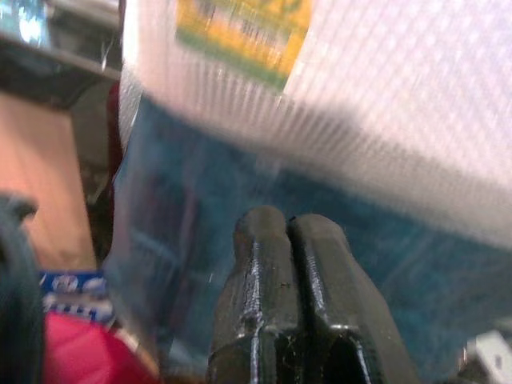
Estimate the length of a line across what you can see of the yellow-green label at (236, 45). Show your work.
Physical span ≈ 7.4 cm
Endpoints: (190, 45), (302, 45)
Span in the image = 302 − 190 = 112 px
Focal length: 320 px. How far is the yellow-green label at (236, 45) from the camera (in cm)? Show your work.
Distance from the camera = focal length × physical span / span in the image = 320 × 7.4 / 112 = 21.1 cm
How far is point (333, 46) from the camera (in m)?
0.19
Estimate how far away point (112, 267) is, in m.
0.54
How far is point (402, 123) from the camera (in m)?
0.22
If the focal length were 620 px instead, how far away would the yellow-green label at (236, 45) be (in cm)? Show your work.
Distance from the camera = focal length × physical span / span in the image = 620 × 7.4 / 112 = 41.0 cm
